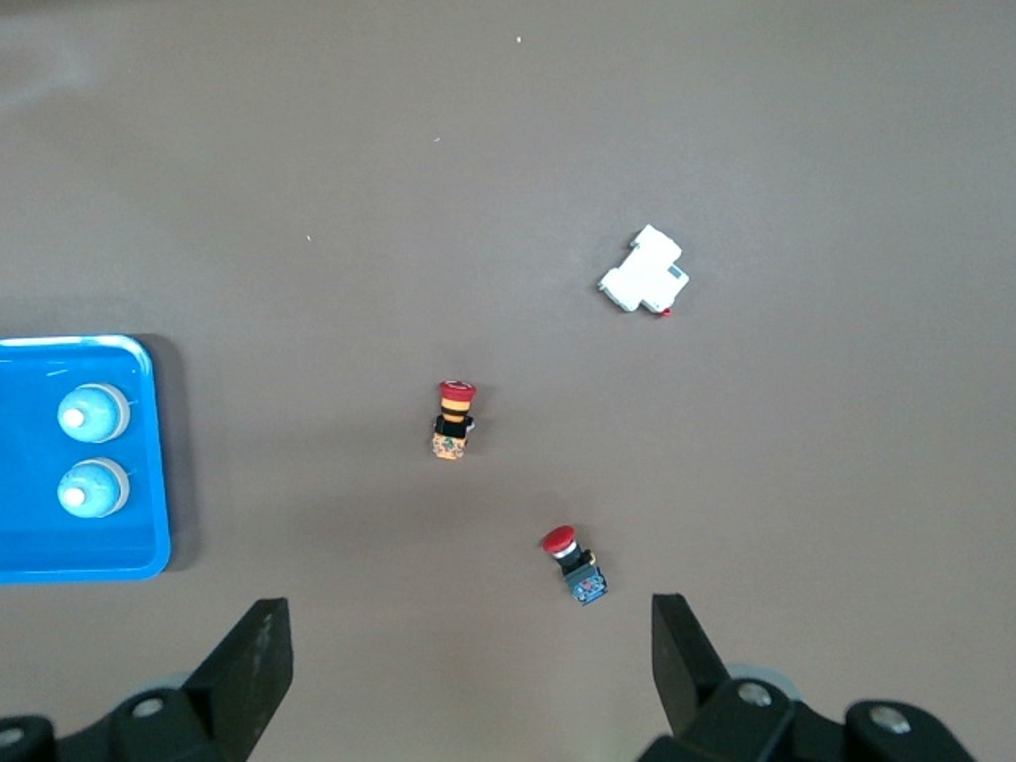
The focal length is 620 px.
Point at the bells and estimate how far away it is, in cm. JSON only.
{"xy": [91, 411], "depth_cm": 62.7}
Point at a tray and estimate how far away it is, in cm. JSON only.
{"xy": [30, 554], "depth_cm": 68.2}
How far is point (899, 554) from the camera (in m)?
0.660
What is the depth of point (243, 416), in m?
0.664
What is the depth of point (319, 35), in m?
0.618
